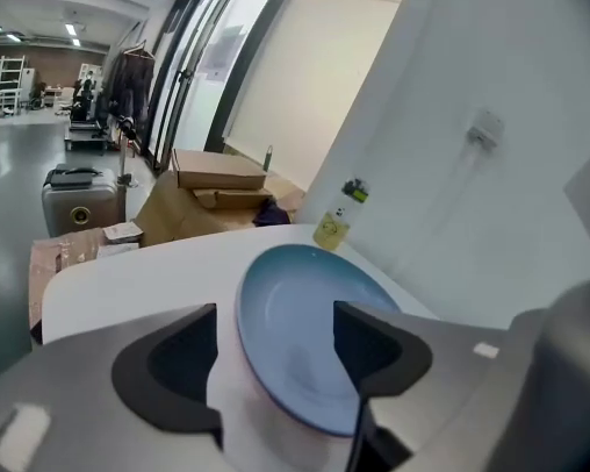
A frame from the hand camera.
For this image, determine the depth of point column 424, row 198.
approximately 419 mm
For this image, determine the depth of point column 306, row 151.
approximately 865 mm
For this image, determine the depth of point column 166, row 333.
approximately 47 mm
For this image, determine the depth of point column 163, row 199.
approximately 431 mm
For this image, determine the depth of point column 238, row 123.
approximately 1035 mm
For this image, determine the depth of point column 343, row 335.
approximately 82 mm
